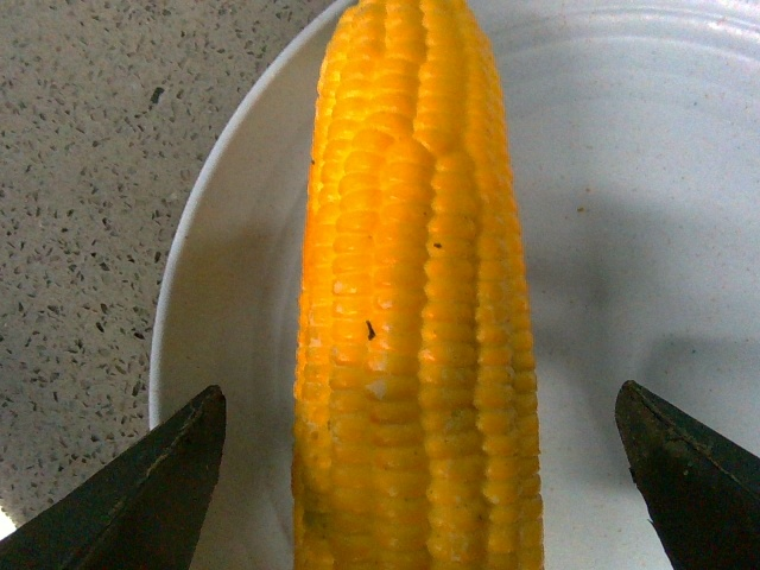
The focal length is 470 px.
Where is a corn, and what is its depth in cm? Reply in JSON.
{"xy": [416, 462], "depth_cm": 7.0}
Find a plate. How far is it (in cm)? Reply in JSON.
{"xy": [632, 95], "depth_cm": 12.0}
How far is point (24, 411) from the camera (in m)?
0.121
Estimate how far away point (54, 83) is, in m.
0.131
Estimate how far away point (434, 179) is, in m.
0.077
